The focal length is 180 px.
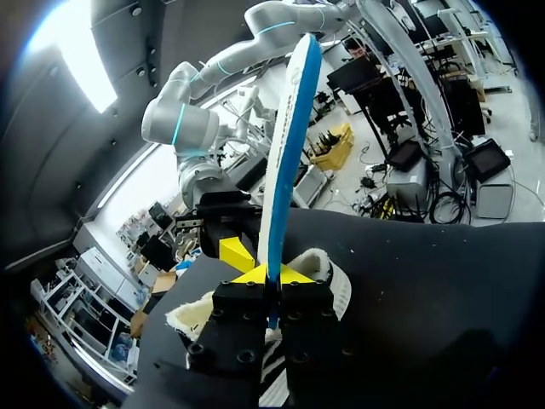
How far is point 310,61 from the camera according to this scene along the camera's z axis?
0.194 ft

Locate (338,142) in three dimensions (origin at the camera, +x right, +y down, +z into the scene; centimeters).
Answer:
(83.0, -73.9, 214.5)

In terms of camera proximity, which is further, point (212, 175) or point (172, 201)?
point (172, 201)

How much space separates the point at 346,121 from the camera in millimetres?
3490

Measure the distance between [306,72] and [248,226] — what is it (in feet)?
0.597

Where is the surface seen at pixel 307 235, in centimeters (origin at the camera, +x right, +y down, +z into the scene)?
(5.6, 6.0, 29.3)

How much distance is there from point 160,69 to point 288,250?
3477 millimetres

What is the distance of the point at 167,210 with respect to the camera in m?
3.921

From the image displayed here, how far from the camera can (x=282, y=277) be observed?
9.5 cm

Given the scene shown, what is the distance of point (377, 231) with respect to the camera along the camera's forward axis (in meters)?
0.198

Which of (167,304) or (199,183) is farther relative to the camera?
(167,304)

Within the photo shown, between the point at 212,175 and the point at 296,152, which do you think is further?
the point at 212,175

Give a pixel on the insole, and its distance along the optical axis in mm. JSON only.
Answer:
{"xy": [285, 154], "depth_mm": 76}

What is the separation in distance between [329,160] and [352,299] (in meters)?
2.093

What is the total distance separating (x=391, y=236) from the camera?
177mm

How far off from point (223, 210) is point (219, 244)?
0.189 feet

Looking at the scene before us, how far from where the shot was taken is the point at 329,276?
0.514 feet

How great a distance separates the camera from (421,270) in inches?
4.72
